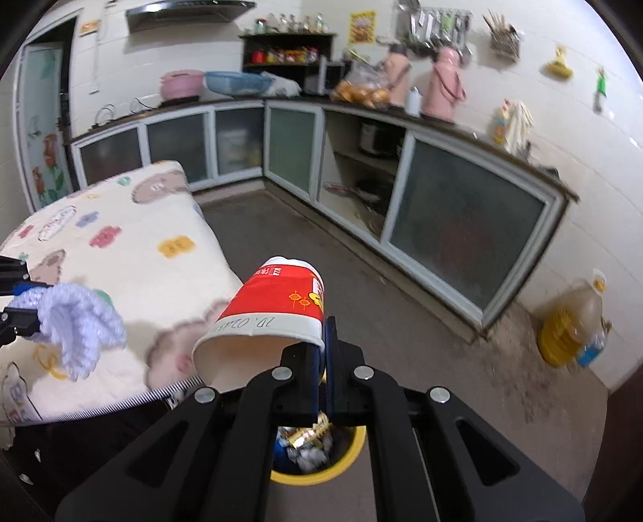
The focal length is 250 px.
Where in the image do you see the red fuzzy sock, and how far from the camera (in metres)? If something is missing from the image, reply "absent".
absent

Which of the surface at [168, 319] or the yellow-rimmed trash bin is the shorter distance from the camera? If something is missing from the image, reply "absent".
The surface at [168, 319].

